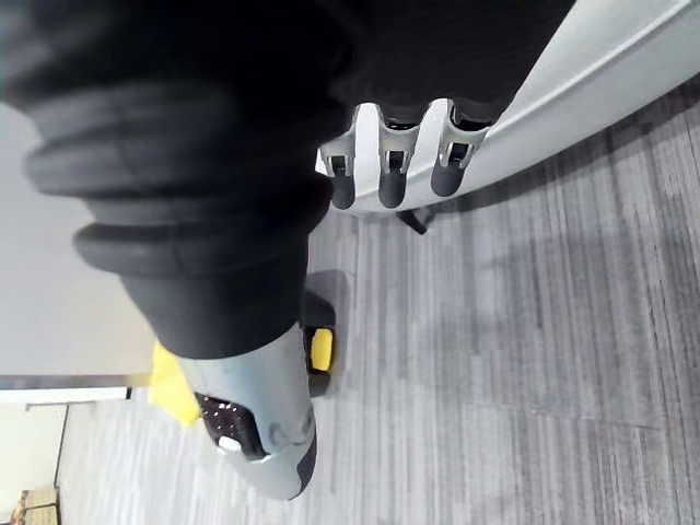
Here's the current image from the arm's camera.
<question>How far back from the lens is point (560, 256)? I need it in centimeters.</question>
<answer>~60.2 cm</answer>
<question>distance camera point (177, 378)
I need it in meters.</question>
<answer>~0.805 m</answer>
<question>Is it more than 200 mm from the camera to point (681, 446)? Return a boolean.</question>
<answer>true</answer>
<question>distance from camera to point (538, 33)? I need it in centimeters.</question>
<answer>~7.3 cm</answer>
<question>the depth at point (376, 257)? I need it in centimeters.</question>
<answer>~96.7 cm</answer>
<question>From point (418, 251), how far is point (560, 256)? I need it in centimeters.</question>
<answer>~32.1 cm</answer>
